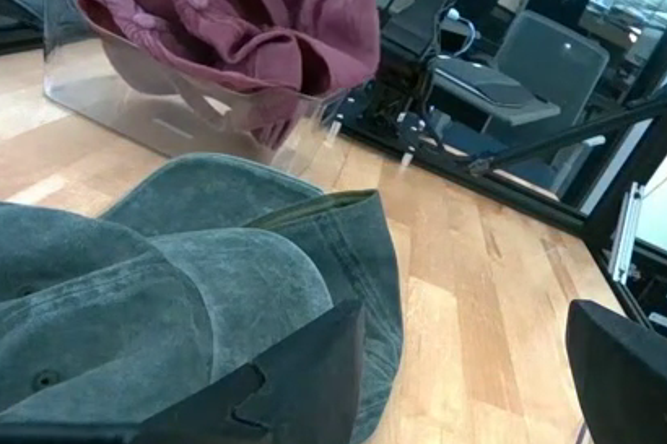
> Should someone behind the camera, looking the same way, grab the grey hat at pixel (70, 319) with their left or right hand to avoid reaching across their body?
left
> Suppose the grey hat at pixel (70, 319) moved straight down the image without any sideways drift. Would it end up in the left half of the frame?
yes
